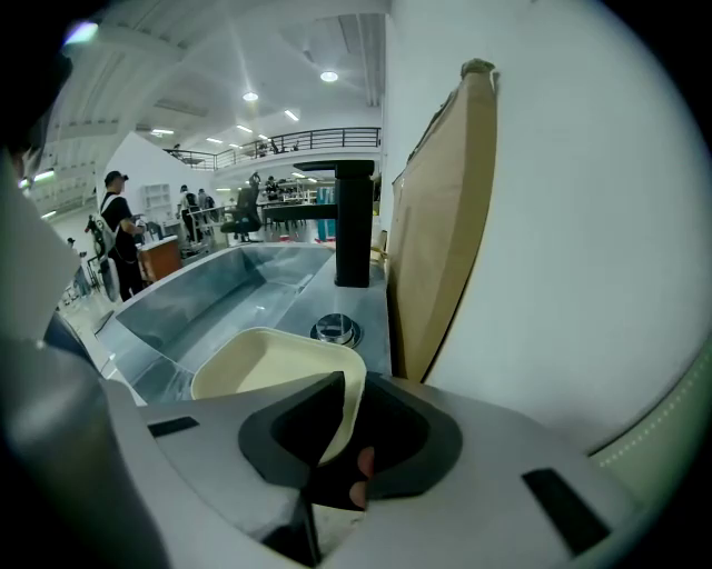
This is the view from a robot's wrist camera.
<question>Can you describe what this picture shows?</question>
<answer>A fisheye view shows a gripper holding a cream-coloured tray by a metal sink with a black faucet, with people standing in a large bright workspace behind it.</answer>
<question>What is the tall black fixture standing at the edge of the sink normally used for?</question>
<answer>Dispensing water</answer>
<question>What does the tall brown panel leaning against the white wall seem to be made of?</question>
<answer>Cardboard</answer>
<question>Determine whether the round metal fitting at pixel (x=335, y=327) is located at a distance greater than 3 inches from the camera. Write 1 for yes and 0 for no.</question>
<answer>1</answer>
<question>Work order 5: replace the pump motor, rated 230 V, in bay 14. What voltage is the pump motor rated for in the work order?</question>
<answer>The pump motor is rated for 230 V.</answer>
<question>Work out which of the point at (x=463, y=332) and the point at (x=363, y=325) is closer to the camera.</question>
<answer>The point at (x=463, y=332) sits closer.</answer>
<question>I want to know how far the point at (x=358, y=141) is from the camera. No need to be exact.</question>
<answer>188 inches, roughly.</answer>
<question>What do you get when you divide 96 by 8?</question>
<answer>Dividing 96 by 8 gives 12.</answer>
